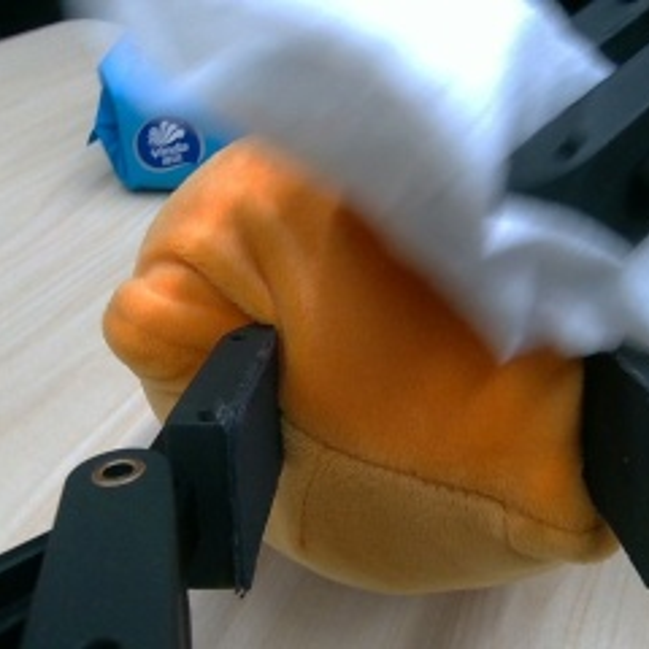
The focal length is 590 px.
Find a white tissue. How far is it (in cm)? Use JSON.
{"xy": [398, 87], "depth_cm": 5.3}
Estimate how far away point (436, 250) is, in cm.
7.1
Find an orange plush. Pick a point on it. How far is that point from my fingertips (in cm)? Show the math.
Where the fingertips would meet: pixel (423, 363), depth: about 11.4 cm
Orange plush: pixel (434, 501), depth: about 10.0 cm
Forward = object depth - fingertip depth = 10.0 - 11.4 = -1.4 cm
Right of the fingertips: about 0.1 cm
Down from the fingertips: about 2.3 cm
Distance = sqrt(forward^2 + right^2 + down^2) = sqrt((-1.4)^2 + 0.1^2 + 2.3^2) = 2.7 cm
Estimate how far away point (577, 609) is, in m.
0.173
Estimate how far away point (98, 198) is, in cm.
32.5
